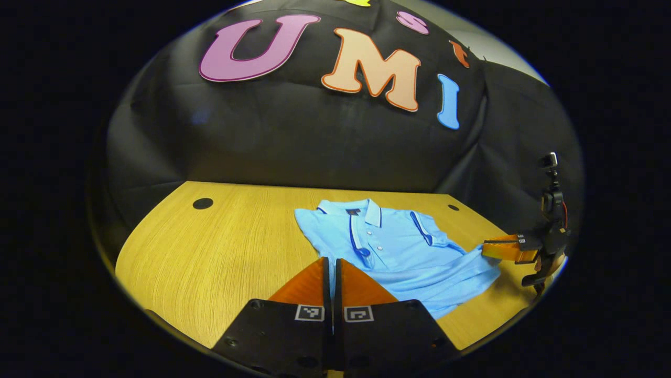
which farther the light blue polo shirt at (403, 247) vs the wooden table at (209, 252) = the light blue polo shirt
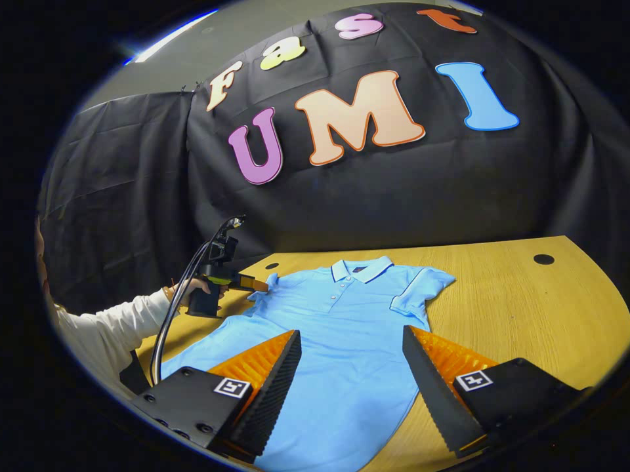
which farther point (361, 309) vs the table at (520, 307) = point (361, 309)
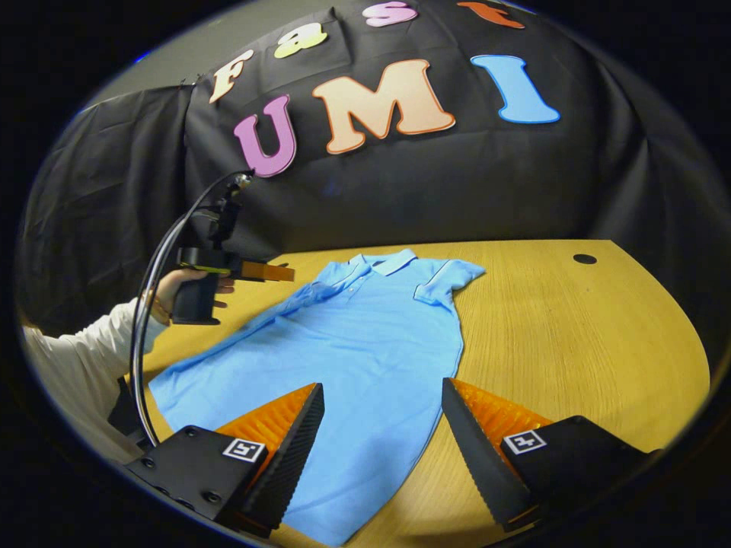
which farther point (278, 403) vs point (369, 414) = point (369, 414)
